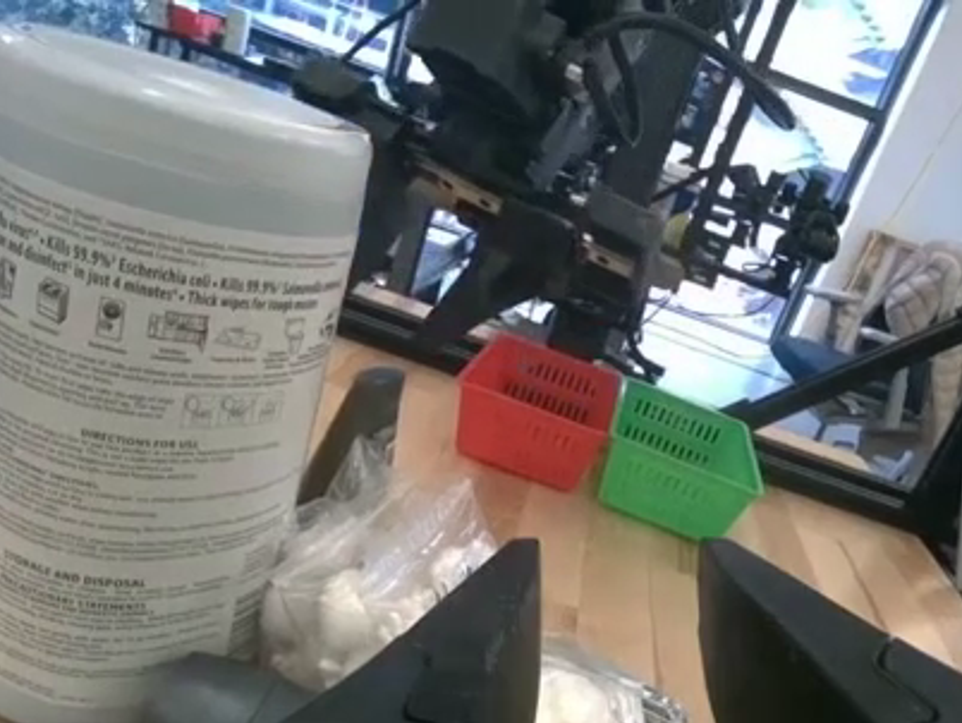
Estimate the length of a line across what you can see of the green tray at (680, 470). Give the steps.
Physical size ≈ 10.5 cm
Edges: (612, 439), (757, 495)
Apparent size = √((757 − 612)² + (495 − 439)²) = 155 px
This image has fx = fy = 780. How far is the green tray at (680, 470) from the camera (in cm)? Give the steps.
Distance from the camera = focal length × physical size / apparent size = 780 × 10.5 / 155 = 52.8 cm
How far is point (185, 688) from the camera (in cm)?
25.0
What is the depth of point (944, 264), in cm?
285.5
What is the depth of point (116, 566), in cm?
23.5
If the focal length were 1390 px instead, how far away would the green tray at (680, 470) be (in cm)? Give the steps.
Distance from the camera = focal length × physical size / apparent size = 1390 × 10.5 / 155 = 94.2 cm
